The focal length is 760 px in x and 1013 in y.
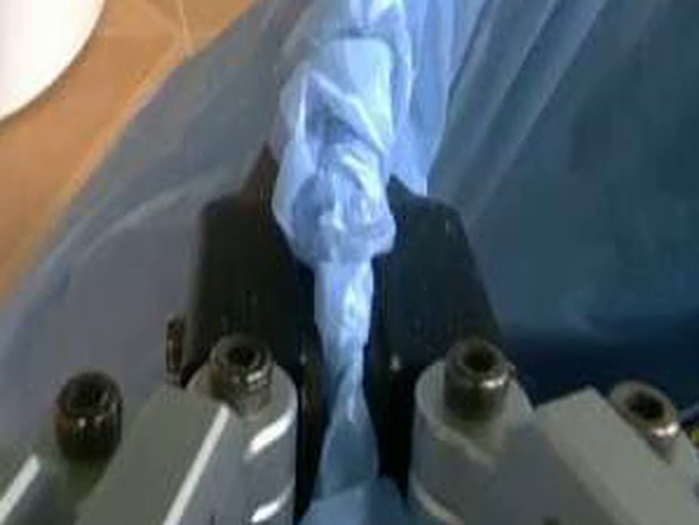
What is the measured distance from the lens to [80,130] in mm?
521

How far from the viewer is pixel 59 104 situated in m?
0.524

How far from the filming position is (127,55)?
0.564 meters

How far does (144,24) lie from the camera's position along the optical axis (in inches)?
22.95

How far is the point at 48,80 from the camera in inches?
20.09

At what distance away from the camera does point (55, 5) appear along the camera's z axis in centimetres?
47.0
